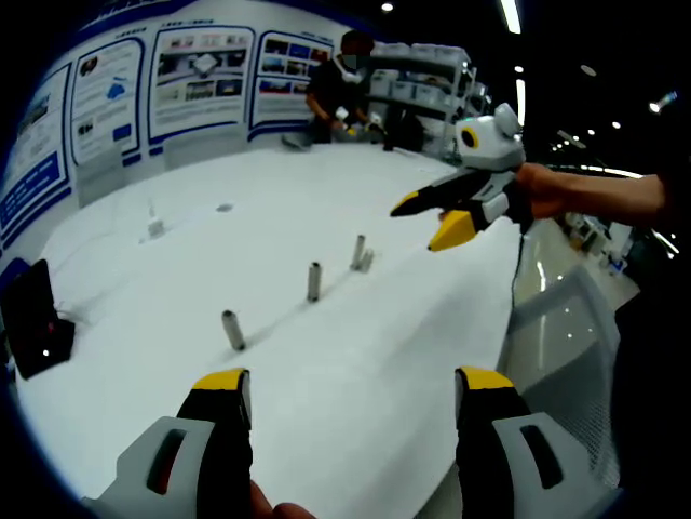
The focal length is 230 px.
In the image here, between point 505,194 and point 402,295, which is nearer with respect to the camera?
point 505,194

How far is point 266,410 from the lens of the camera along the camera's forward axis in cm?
17.6

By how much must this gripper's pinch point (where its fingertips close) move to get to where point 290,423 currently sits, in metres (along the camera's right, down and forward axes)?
(-0.058, 0.088, 0.056)

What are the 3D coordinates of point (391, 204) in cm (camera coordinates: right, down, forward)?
(11.5, -16.3, 60.2)

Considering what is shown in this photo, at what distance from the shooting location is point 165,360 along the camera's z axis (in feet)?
0.596

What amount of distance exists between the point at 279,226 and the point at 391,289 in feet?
0.814

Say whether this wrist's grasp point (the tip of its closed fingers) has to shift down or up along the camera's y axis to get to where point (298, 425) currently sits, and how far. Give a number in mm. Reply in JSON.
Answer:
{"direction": "down", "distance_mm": 90}

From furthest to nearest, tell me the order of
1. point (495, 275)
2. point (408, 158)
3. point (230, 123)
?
1. point (230, 123)
2. point (408, 158)
3. point (495, 275)

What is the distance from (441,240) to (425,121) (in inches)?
110.15

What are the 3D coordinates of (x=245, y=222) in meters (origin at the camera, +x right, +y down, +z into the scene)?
(-0.210, -0.087, 0.426)

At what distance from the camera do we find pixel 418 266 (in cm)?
39.5

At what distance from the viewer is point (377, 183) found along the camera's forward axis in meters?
0.741

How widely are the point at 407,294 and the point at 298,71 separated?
2.602 meters

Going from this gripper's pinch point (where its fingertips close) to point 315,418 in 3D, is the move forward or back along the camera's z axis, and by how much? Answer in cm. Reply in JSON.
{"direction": "forward", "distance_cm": 6.4}

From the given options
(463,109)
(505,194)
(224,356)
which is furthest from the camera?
(463,109)

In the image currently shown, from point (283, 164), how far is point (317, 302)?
2.260ft

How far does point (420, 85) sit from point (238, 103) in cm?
189.7

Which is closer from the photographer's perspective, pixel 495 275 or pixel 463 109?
pixel 495 275

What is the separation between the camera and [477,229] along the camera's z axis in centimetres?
17.9

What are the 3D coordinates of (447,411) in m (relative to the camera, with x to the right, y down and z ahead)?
(0.106, 0.158, 0.195)

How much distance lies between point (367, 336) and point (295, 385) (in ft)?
0.342

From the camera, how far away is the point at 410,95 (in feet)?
6.535

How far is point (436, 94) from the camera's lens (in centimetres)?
180.2

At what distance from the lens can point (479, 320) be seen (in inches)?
12.16

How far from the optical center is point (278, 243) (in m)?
0.385

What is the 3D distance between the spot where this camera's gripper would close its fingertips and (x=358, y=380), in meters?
0.121
